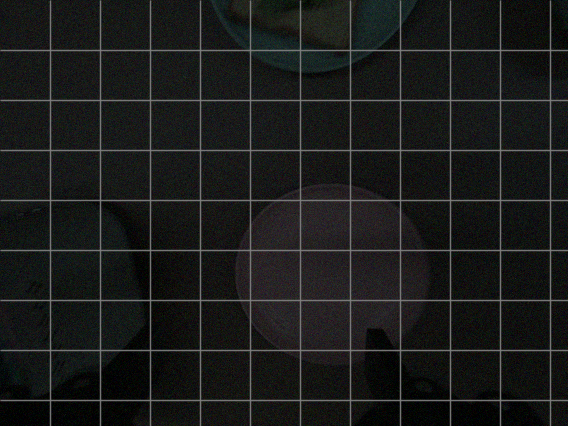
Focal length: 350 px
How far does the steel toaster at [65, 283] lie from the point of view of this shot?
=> Its depth is about 28.1 centimetres.
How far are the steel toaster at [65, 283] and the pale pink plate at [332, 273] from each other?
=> Somewhere around 25.1 centimetres.
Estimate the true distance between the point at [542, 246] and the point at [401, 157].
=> About 17.2 centimetres.
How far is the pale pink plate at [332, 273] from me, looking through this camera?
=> Looks like 37.8 centimetres.
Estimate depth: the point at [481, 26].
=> Around 31.7 centimetres.
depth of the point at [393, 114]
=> Somewhere near 34.0 centimetres.
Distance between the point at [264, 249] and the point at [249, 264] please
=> My estimate is 2.4 centimetres.
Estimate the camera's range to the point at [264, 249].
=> Maybe 37.4 centimetres.
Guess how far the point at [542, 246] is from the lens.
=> The point at [542, 246] sits about 35.1 centimetres away.
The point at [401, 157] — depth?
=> That's 34.8 centimetres.
